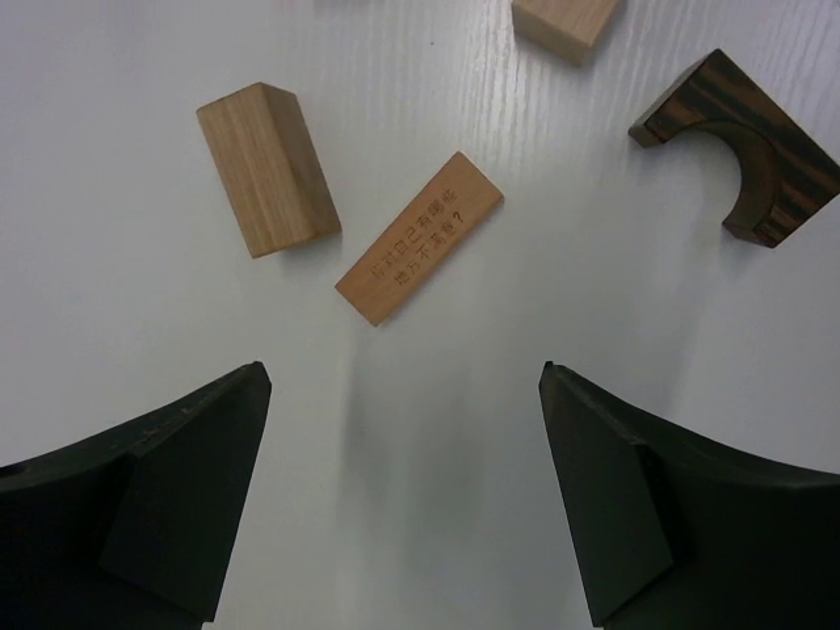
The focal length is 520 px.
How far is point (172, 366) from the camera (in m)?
0.255
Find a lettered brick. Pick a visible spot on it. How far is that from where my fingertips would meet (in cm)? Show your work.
Where the fingertips would meet: pixel (401, 379), depth ≈ 14.9 cm
Lettered brick: pixel (420, 236), depth ≈ 20.2 cm
Forward = object depth - fingertip depth = 20.2 - 14.9 = 5.3 cm
Right of the fingertips ≈ 0.5 cm
Down from the fingertips ≈ -4.9 cm
Total distance = √(forward² + right² + down²) = √(5.3² + 0.5² + (-4.9)²) = 7.2 cm
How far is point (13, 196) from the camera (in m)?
0.248
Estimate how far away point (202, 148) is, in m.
0.224
